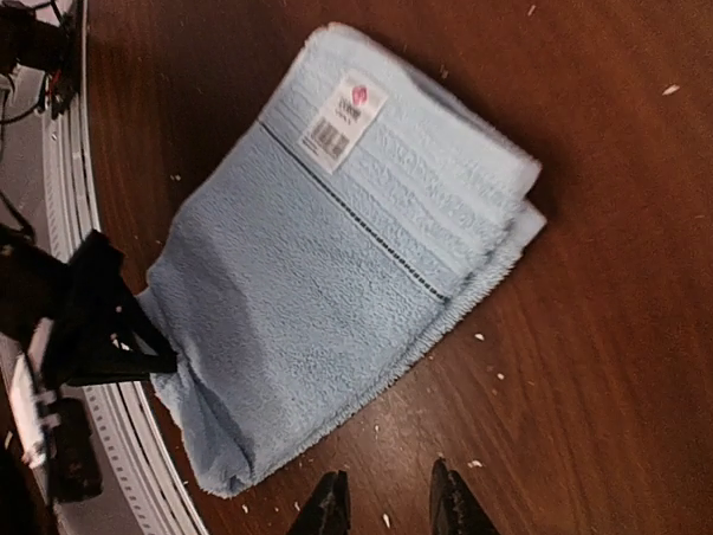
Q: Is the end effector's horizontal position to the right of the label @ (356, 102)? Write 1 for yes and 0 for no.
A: 1
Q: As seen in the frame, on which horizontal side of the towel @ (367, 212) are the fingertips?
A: Right.
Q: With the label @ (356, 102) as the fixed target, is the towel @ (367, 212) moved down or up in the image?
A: Up.
